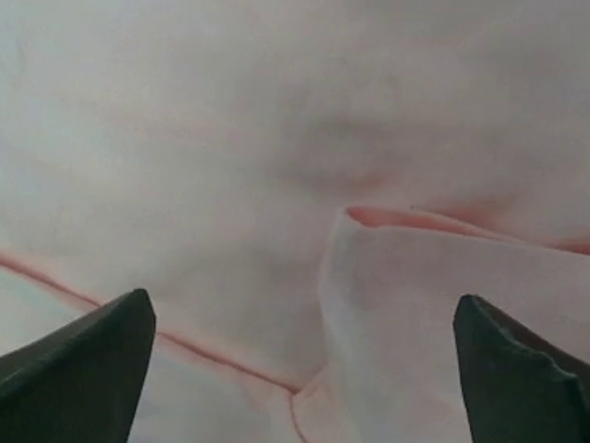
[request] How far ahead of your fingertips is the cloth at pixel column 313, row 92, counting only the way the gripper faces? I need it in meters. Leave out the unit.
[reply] 0.070
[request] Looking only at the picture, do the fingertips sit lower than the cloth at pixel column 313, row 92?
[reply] yes
